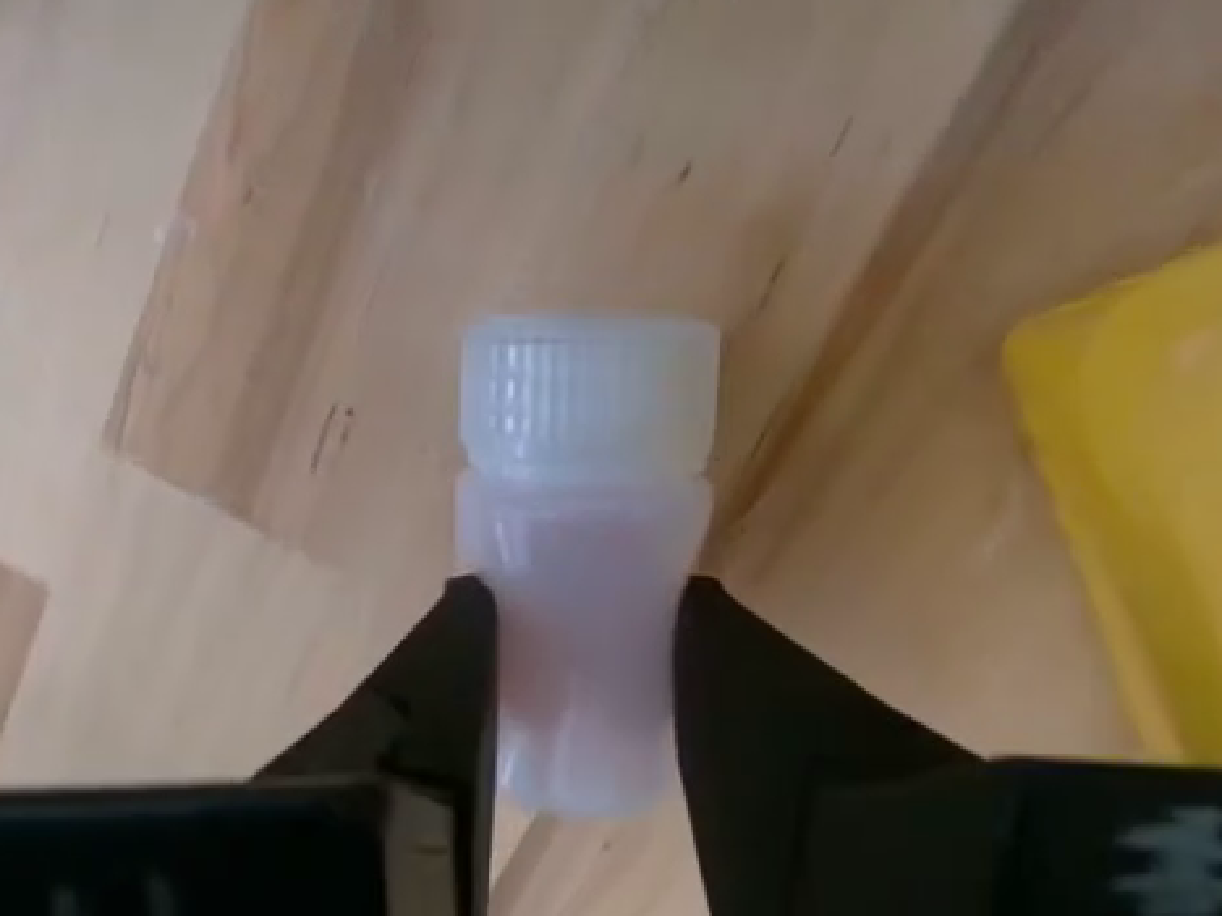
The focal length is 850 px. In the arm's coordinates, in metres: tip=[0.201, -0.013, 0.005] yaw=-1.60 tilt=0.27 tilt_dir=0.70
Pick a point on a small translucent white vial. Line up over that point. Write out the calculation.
Small translucent white vial: at (584, 566)
Spot straight below the gripper: (574, 626)
Error right in the picture ~ 0.002 m
Error up in the picture ~ 0.008 m
Picture right, in the arm's axes = (cos(yaw), sin(yaw)) = (cos(-1.60), sin(-1.60)) = (-0.029, -1.000)
Picture up, in the arm's axes = (-sin(yaw), cos(yaw)) = (1.000, -0.029)
Move = error right * picture right + error up * picture up = 0.002 * (-0.029, -1.000) + 0.008 * (1.000, -0.029) = (0.008, -0.002) m
Goal = tip + move = (0.201, -0.013) + (0.008, -0.002) = (0.209, -0.015) m
Length of the move = sqrt(0.008**2 + (-0.002)**2) = 0.008 m
Lined up before the move (within 0.02 m)? 0.008 < 0.02, so yes
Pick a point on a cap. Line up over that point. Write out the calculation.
Cap: at (590, 396)
Spot straight below the gripper: (574, 626)
Error right in the picture ~ 0.002 m
Error up in the picture ~ 0.029 m
Picture right, in the arm's axes = (cos(yaw), sin(yaw)) = (cos(-1.60), sin(-1.60)) = (-0.029, -1.000)
Picture up, in the arm's axes = (-sin(yaw), cos(yaw)) = (1.000, -0.029)
Move = error right * picture right + error up * picture up = 0.002 * (-0.029, -1.000) + 0.029 * (1.000, -0.029) = (0.029, -0.003) m
Goal = tip + move = (0.201, -0.013) + (0.029, -0.003) = (0.230, -0.016) m
Length of the move = sqrt(0.029**2 + (-0.003)**2) = 0.029 m
Lined up before the move (within 0.02 m)? 0.029 >= 0.02, so no
